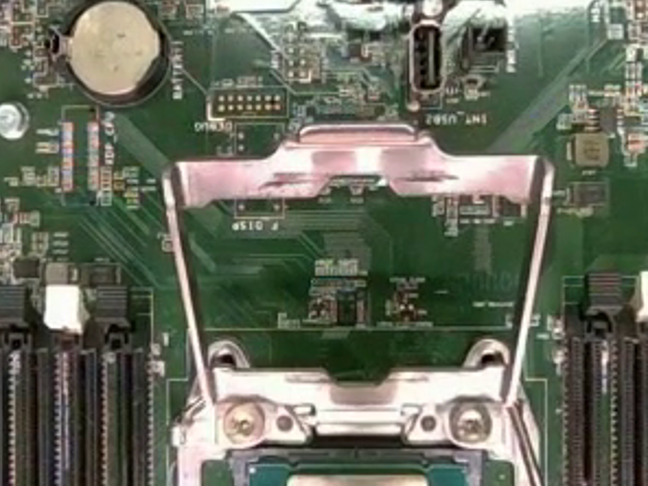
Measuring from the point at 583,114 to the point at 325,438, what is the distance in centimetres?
8.7

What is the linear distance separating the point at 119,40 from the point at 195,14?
0.058ft

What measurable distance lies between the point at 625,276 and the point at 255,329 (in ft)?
0.248

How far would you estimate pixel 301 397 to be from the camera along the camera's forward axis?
0.573ft

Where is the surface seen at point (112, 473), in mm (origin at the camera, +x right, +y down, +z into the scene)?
(-45, 49, 182)

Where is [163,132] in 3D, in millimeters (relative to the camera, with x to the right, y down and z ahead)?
(-35, -24, 187)

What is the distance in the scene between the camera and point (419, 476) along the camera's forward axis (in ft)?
0.574

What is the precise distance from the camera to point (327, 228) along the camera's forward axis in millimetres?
184

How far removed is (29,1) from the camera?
0.622 ft

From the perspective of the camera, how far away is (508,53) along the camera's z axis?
18.5 centimetres

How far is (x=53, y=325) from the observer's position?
0.169m

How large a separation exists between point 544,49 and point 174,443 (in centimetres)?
11.4

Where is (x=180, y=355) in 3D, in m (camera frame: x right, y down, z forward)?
(-0.031, 0.024, 0.184)

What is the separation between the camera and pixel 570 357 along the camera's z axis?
179mm

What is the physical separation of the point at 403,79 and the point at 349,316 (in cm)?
5.2

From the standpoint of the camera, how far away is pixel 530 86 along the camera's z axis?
184 millimetres

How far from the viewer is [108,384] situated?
18.2cm

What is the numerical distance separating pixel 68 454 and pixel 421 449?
0.244ft
